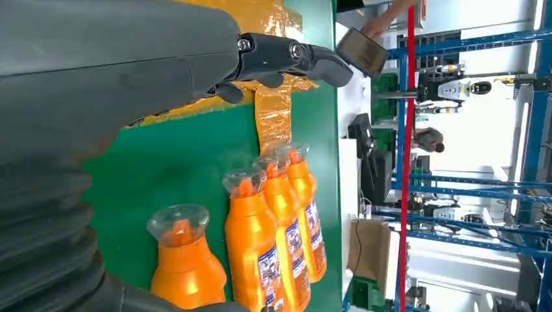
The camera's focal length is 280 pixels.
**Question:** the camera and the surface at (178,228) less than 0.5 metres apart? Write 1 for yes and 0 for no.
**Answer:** 1

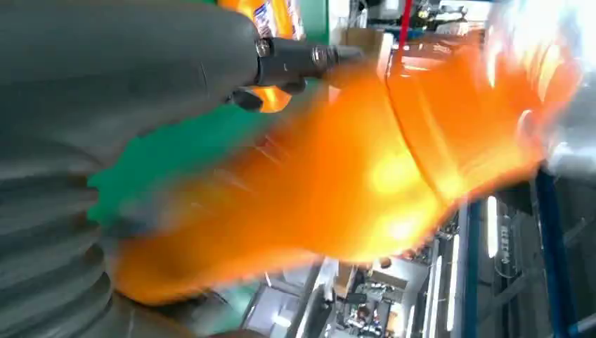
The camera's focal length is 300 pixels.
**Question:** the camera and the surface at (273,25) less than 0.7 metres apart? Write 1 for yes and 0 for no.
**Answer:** 1

